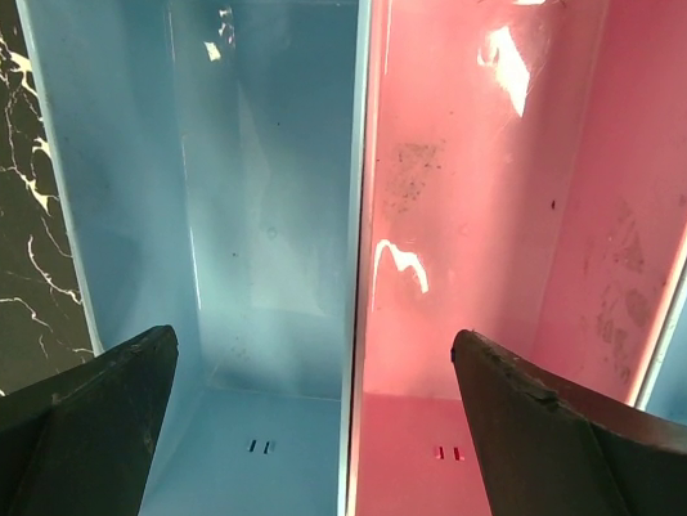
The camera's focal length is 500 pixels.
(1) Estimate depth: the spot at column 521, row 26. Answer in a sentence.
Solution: Seen from the camera, the spot at column 521, row 26 lies at a depth of 16.1 cm.
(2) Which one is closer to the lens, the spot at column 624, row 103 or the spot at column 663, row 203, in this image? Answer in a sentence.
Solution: For the spot at column 624, row 103 versus the spot at column 663, row 203, closer to the camera is the spot at column 663, row 203.
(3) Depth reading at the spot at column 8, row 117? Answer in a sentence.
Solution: The spot at column 8, row 117 sits 18.5 cm from the camera.
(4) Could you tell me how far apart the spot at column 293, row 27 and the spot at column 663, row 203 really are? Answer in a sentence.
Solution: A straight line from the spot at column 293, row 27 to the spot at column 663, row 203 would be 12.0 cm long.
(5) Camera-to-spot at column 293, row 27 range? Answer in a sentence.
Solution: The image puts the spot at column 293, row 27 at a depth of 16.6 cm.
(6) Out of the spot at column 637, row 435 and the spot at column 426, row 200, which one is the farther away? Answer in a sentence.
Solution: Seen from the camera, of the spot at column 637, row 435 and the spot at column 426, row 200 the further one is the spot at column 426, row 200.
